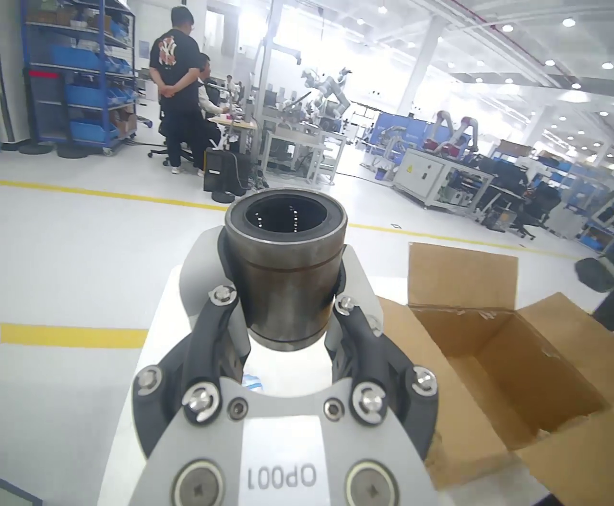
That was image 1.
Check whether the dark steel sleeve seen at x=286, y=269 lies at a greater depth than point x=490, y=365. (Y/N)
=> N
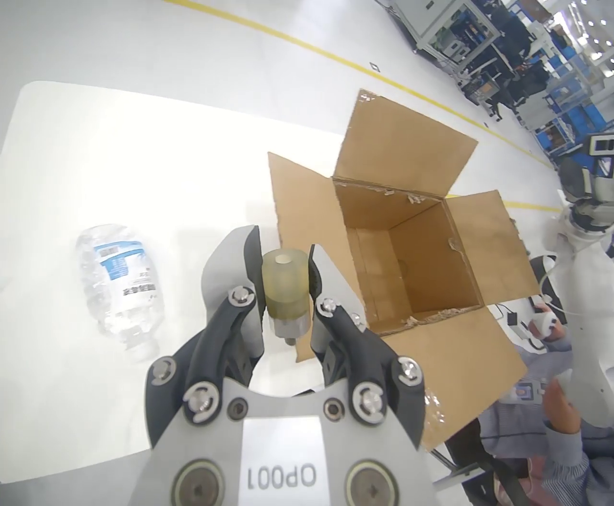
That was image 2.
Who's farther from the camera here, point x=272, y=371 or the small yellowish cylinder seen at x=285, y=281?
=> Between the small yellowish cylinder seen at x=285, y=281 and point x=272, y=371, the one that lies farther from the camera is point x=272, y=371.
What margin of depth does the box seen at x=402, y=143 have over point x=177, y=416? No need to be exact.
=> The depth of the box seen at x=402, y=143 minus the depth of point x=177, y=416 comes out to 29 cm.
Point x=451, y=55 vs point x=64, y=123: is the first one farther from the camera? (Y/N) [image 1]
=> Y
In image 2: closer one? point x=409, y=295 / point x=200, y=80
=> When point x=409, y=295 and point x=200, y=80 are compared by distance to the camera, the closer is point x=409, y=295.
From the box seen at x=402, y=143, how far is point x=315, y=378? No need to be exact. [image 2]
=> A straight line from the box seen at x=402, y=143 to point x=315, y=378 would be 42 cm long.
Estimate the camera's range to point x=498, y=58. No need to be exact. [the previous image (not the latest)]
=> Point x=498, y=58 has a depth from the camera of 535 cm.
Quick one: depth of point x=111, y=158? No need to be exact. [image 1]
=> The distance between the lens and point x=111, y=158 is 272 cm.
